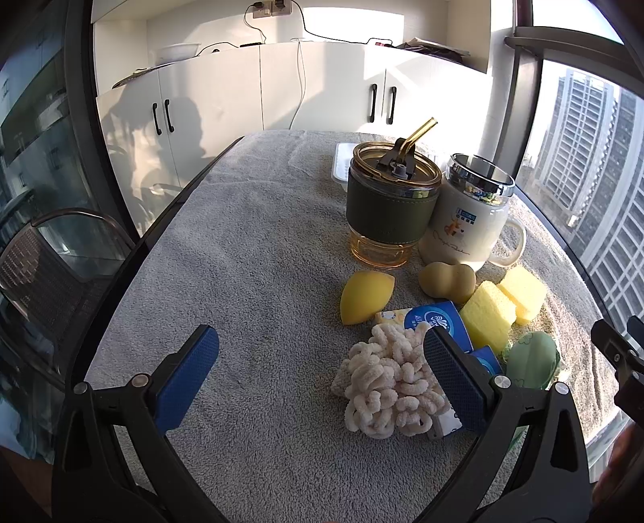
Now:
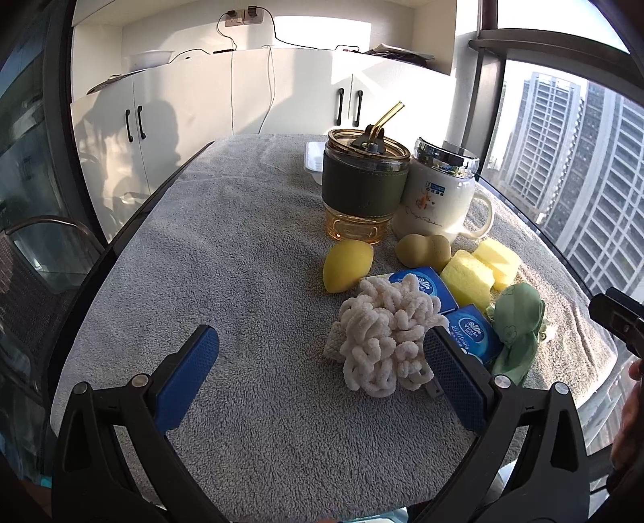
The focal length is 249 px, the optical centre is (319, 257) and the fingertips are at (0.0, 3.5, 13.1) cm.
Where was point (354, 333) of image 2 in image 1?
[358, 382]
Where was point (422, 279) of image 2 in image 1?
[440, 317]
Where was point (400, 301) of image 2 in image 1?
[409, 354]
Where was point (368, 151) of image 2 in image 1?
[395, 173]
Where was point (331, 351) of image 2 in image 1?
[338, 389]
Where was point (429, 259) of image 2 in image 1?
[452, 291]
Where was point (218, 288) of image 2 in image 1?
[236, 309]
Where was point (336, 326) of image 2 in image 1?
[345, 364]
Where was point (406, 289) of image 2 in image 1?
[418, 340]
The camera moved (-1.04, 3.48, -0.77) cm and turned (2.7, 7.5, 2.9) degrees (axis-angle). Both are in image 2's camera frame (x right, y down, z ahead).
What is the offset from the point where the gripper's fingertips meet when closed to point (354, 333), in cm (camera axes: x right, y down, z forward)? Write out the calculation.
Same point in image 1: (358, 382)
Lens distortion: too large to triangulate
Estimated depth ≈ 13.6 cm
Right of the camera ≈ 2.0 cm
Down from the camera ≈ 4.3 cm
From the fingertips = (right, down, depth) − fingertips = (2.0, 4.3, 13.6) − (0.0, 3.5, 13.1) = (2.0, 0.8, 0.5) cm
Would closing now pinch that exact spot? yes
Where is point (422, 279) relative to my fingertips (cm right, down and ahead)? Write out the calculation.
Same point in image 1: (440, 317)
Lens distortion: too large to triangulate
Estimated depth ≈ 19.8 cm
Right of the camera ≈ 8.7 cm
Down from the camera ≈ 1.9 cm
From the fingertips = (right, down, depth) − fingertips = (8.7, 1.9, 19.8) − (0.0, 3.5, 13.1) = (8.7, -1.6, 6.7) cm
Would closing now pinch that exact spot? no
